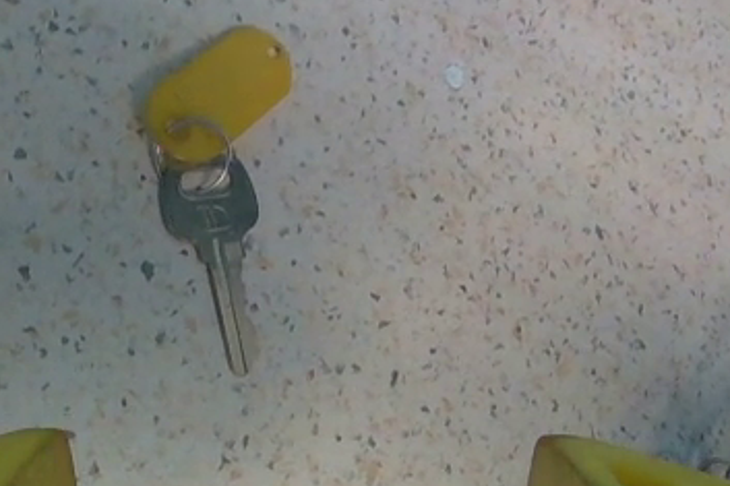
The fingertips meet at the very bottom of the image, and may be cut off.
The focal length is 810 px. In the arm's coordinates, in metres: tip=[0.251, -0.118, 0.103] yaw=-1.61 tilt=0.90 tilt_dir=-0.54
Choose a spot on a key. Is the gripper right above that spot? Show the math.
Key: pixel (211, 170)
Where the gripper would land: (74, 447)
Gap right in the picture ≈ 0.028 m
Gap up in the picture ≈ 0.066 m
Picture right, in the arm's axes = (cos(yaw), sin(yaw)) = (cos(-1.61), sin(-1.61)) = (-0.039, -0.999)
Picture up, in the arm's axes = (-sin(yaw), cos(yaw)) = (0.999, -0.039)
Move = gap right * picture right + gap up * picture up = 0.028 * (-0.039, -0.999) + 0.066 * (0.999, -0.039) = (0.065, -0.031) m
Target = tip + move = (0.251, -0.118) + (0.065, -0.031) = (0.316, -0.149) m
Distance to move = sqrt(0.065^2 + (-0.031)^2) = 0.072 m
Lined up (within 0.02 m)? 0.072 >= 0.02, so no
